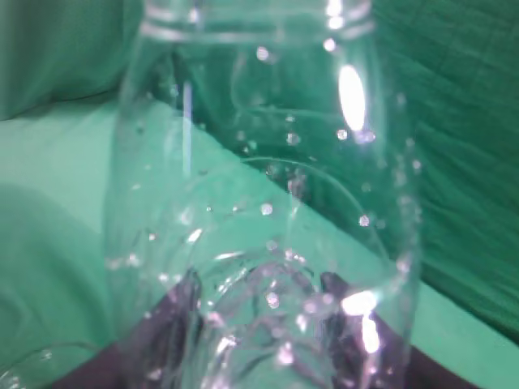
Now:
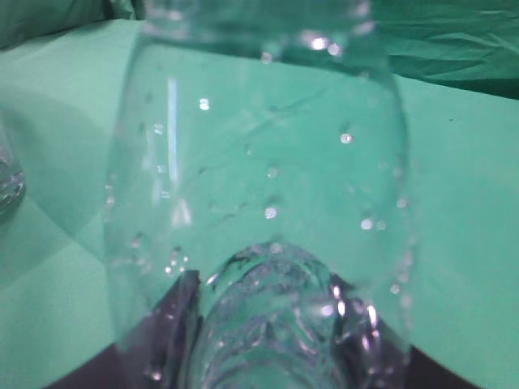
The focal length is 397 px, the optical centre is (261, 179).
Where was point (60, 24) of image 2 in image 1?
[93, 92]
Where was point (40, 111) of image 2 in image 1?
[92, 264]
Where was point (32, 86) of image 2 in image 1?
[73, 205]
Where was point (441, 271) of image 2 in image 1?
out of view
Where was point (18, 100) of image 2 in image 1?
[61, 231]
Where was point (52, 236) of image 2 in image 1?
out of view
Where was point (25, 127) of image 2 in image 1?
[79, 294]
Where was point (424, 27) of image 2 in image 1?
[489, 276]
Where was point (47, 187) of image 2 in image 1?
out of view
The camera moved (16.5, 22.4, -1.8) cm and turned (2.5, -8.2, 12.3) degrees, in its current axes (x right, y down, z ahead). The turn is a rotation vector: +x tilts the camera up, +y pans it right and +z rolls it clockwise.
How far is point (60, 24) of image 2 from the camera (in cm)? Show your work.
In image 1: (93, 92)
Lens distortion: small
Corrected for the turn = (93, 92) rotated by (-2.5, 8.2, -12.3) degrees = (145, 143)
Disparity in y = 143 − 24 = 119 px
Pixels from centre = 143 − 179 = -36 px
Depth = (focal length × move down − pixels from centre × move ahead) / disparity = (397 × 22.4 − (-36) × (-1.8)) / 119 = (8892.8 − 64.8) / 119 = 8828 / 119 = 74.2 cm
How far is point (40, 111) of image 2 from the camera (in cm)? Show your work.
In image 1: (92, 264)
Lens distortion: small
Corrected for the turn = (92, 264) rotated by (-2.5, 8.2, -12.3) degrees = (176, 305)
Disparity in y = 305 − 111 = 194 px
Pixels from centre = 305 − 179 = 126 px
Depth = (focal length × move down − pixels from centre × move ahead) / disparity = (397 × 22.4 − 126 × (-1.8)) / 194 = (8892.8 − (-226.8)) / 194 = 9119.6 / 194 = 47.0 cm
